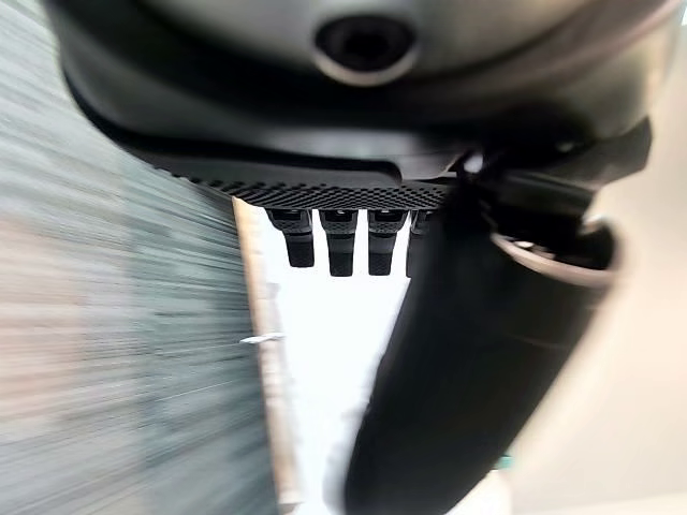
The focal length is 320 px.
> From this vantage point, how far off is the point at (293, 202)? I need it in millimetres. Format: JSON
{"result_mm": 90}
> What is the depth value of the point at (237, 186)? I need it in millimetres. Format: JSON
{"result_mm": 73}
> For this image, determine the depth of the point at (495, 370). I need it in millimetres. Format: JSON
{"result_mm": 65}
> I need to know which of the point at (407, 347) and the point at (290, 62) is farther from the camera. Format: JSON
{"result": "point at (407, 347)"}
> I want to know how far the point at (415, 336) is from the camera. I need it in millimetres. Format: JSON
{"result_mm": 69}
> what is distance of the point at (644, 150) to the camera
I need it in millimetres. Format: JSON
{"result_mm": 61}
